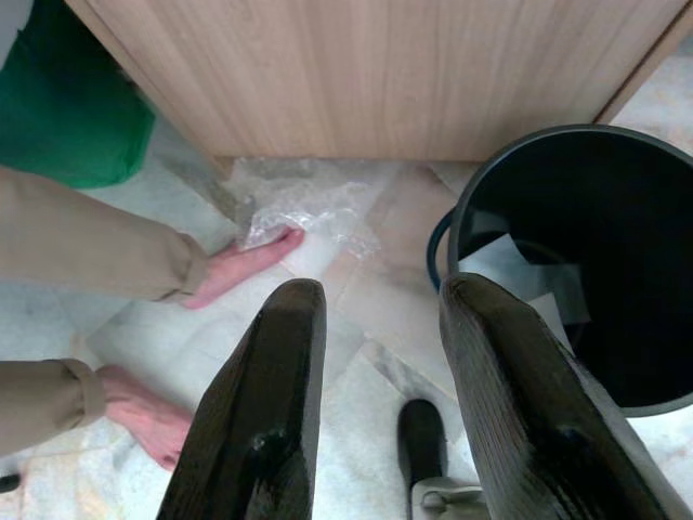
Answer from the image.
Prompt: Give the depth of the spot at pixel (196, 17) relative to the camera. A rough figure will do.
Response: around 18in

Prompt: Could you tell me how far apart the spot at pixel (8, 237) and the spot at pixel (545, 72) really are? A rough figure will do.
Response: around 22in

Prompt: Work out whether the spot at pixel (301, 366) or the spot at pixel (261, 126) is the more distant one.
Response: the spot at pixel (261, 126)

